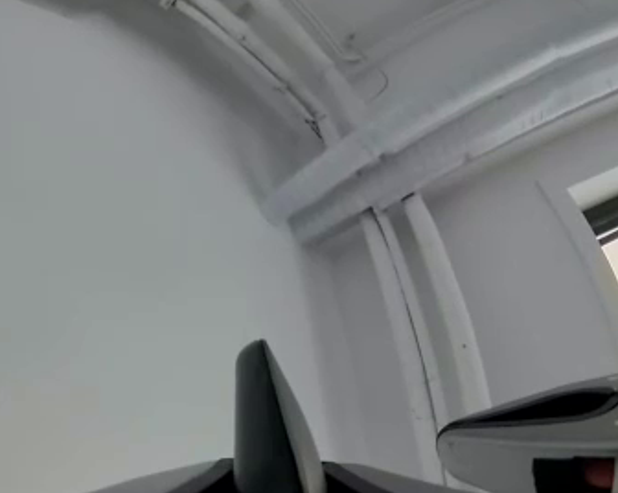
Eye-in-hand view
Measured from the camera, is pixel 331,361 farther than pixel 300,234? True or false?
False.

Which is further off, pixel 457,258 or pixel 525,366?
pixel 457,258

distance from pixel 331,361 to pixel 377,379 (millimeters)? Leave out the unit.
246

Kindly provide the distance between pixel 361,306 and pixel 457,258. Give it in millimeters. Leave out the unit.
487

